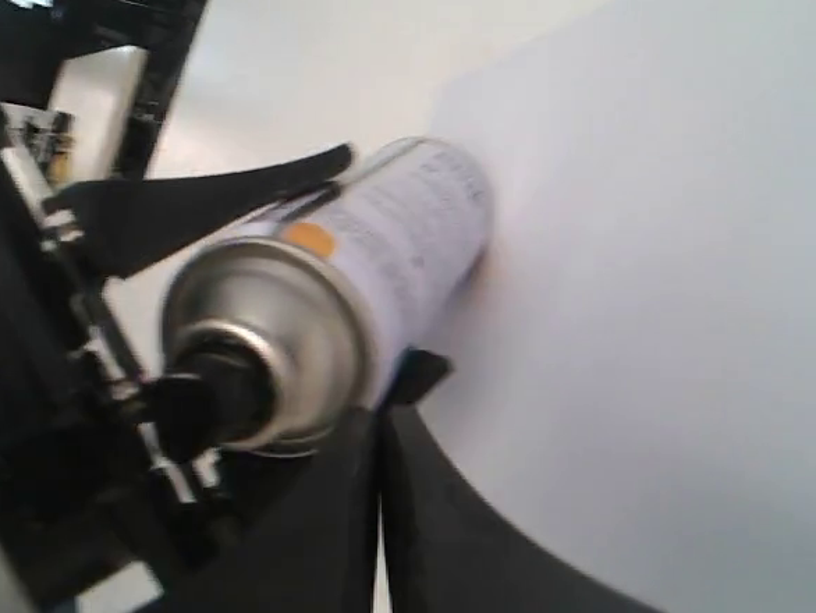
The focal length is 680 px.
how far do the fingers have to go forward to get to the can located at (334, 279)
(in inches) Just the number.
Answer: 1.6
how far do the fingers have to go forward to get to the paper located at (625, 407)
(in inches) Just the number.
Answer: 2.6
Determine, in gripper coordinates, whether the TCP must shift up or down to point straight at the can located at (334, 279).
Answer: up
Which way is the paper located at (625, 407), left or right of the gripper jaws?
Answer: right
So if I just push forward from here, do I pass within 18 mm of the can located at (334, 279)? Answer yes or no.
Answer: no
